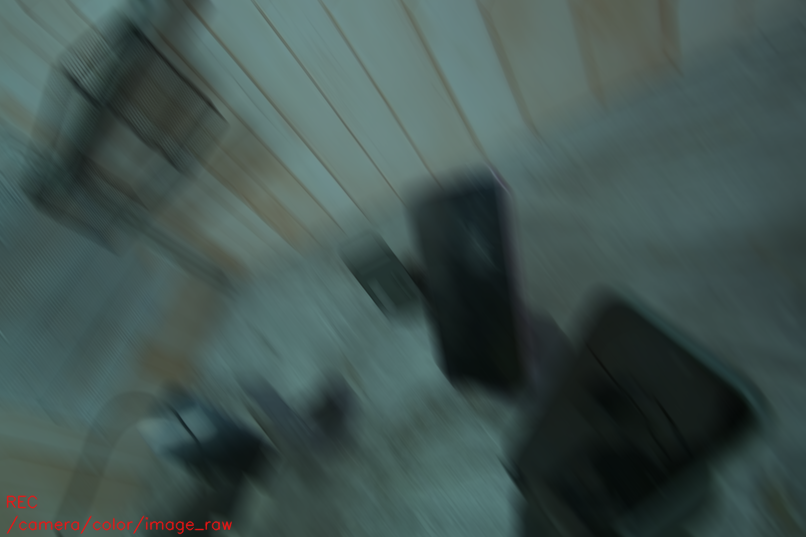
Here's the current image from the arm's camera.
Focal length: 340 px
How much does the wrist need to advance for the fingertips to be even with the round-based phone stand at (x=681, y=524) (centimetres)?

5.8

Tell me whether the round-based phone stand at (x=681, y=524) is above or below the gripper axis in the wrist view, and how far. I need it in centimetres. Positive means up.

-10.6

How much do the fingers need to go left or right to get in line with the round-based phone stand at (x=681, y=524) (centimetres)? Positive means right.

18.2

